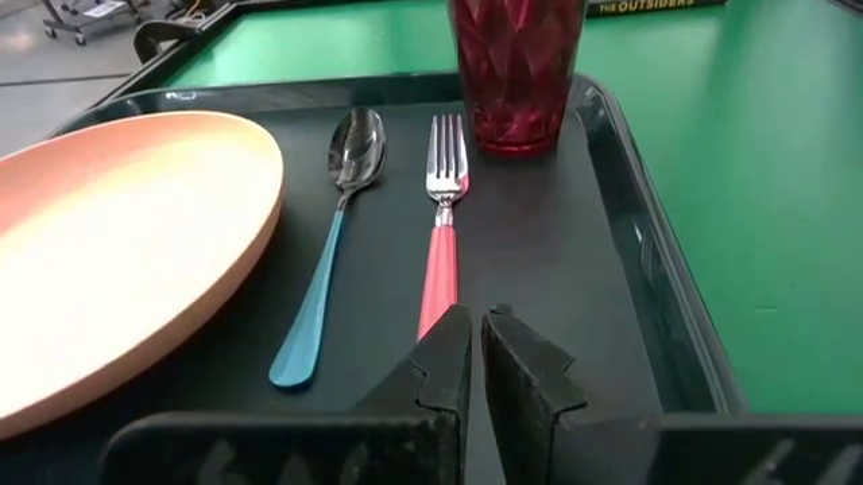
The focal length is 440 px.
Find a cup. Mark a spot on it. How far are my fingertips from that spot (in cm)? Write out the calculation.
Where the fingertips would meet: pixel (476, 322), depth ≈ 11.0 cm
Cup: pixel (517, 34), depth ≈ 23.3 cm
Ahead = object depth - fingertip depth = 23.3 - 11.0 = 12.3 cm
Right of the fingertips ≈ 3.4 cm
Down from the fingertips ≈ -13.3 cm
Straight-line distance = √(ahead² + right² + down²) = √(12.3² + 3.4² + (-13.3)²) = 18.4 cm
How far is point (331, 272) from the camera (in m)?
0.22
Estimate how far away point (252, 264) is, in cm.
21.2
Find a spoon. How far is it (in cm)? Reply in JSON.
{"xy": [358, 143], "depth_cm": 28.1}
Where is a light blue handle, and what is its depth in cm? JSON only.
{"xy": [291, 369], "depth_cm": 18.1}
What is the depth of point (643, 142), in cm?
28.7
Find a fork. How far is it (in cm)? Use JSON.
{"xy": [448, 179], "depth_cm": 26.2}
